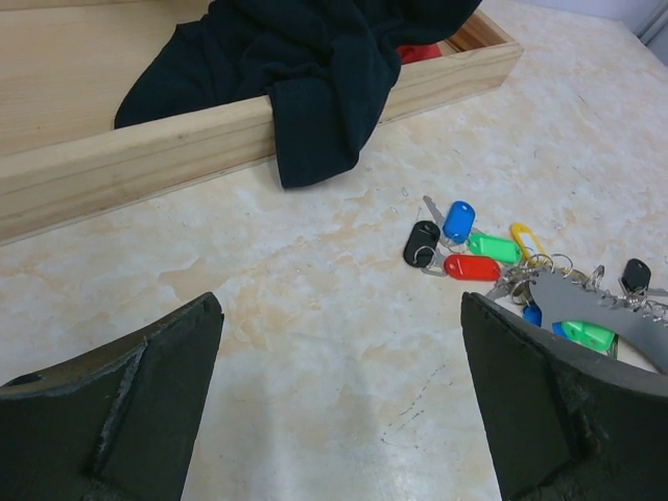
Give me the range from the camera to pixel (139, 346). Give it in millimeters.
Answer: 93
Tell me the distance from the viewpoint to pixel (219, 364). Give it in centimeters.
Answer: 23
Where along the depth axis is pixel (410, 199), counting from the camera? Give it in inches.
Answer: 14
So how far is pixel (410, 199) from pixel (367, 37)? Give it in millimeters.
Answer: 130
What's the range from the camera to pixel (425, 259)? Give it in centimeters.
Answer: 31
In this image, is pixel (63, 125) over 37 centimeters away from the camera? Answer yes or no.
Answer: no
